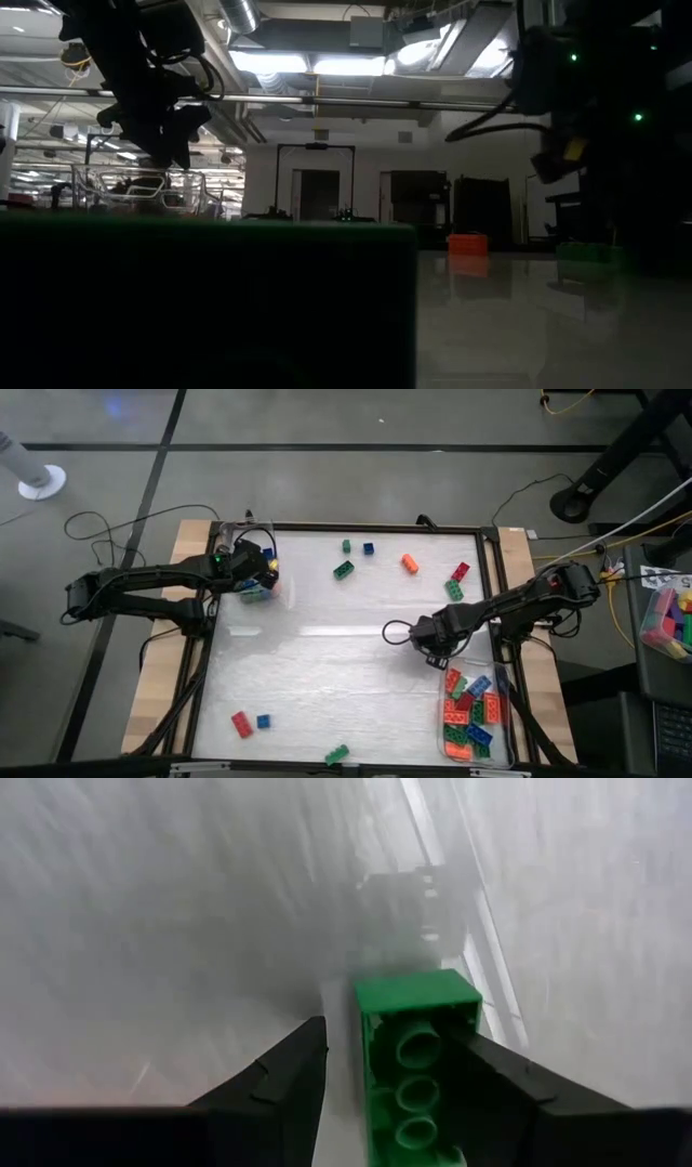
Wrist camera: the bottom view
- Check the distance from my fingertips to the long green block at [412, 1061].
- That's about 1.6 cm.
